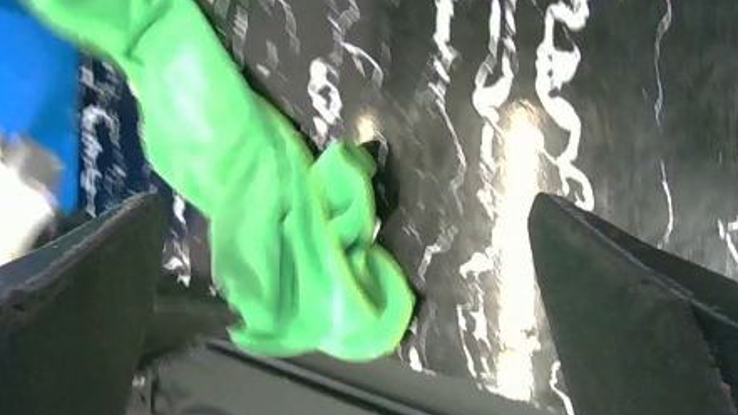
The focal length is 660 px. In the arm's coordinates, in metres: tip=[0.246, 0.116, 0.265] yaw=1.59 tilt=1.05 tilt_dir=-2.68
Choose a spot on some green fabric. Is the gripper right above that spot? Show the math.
Green fabric: at (300, 266)
Spot straight below the gripper: (630, 170)
Offset right in the image ≈ -0.196 m
Offset up in the image ≈ -0.065 m
Image right, in the arm's axes = (cos(yaw), sin(yaw)) = (cos(1.59), sin(1.59)) = (-0.019, 1.000)
Image up, in the arm's axes = (-sin(yaw), cos(yaw)) = (-1.000, -0.019)
Move = offset right × image right + offset up × image up = -0.196 × (-0.019, 1.000) + (-0.065) × (-1.000, -0.019) = (0.069, -0.195) m
New position = tip + move = (0.246, 0.116) + (0.069, -0.195) = (0.315, -0.079) m
Length of the move = √(0.069² + (-0.195)²) = 0.207 m
Lined up (within 0.02 m)? 0.207 ≥ 0.02, so no
